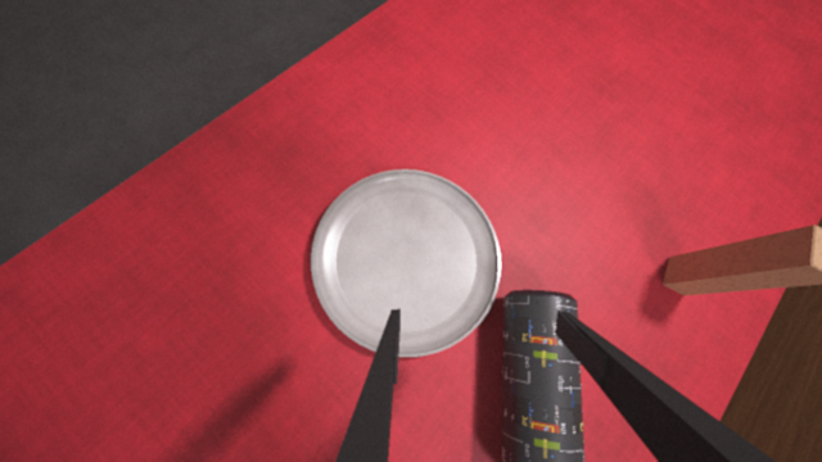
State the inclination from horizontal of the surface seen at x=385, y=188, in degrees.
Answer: 21 degrees
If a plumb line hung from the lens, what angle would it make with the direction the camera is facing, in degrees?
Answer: 17 degrees
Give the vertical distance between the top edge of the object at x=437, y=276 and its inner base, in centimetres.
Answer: 1.0 cm
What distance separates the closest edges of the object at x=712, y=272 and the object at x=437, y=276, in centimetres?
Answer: 15.9 cm
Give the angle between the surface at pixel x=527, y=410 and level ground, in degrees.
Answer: 46 degrees
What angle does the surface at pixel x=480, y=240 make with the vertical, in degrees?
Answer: 68 degrees
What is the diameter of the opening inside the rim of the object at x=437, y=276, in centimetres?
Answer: 15.3 cm
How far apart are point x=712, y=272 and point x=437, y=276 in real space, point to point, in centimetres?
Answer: 21.8 cm
